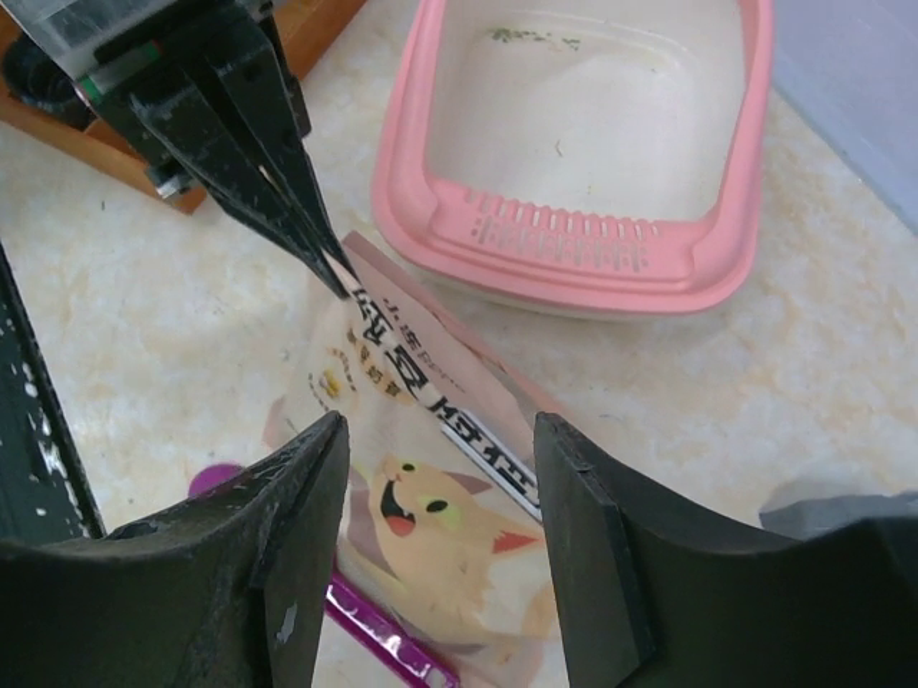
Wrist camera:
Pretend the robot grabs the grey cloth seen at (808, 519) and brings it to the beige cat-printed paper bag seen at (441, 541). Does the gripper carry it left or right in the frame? Left
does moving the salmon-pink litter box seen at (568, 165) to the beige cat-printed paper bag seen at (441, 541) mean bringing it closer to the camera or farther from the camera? Closer
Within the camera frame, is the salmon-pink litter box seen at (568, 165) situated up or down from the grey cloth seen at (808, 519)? Up
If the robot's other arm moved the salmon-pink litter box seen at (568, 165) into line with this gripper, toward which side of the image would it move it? Left
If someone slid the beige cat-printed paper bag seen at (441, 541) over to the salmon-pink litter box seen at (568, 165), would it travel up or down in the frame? Up
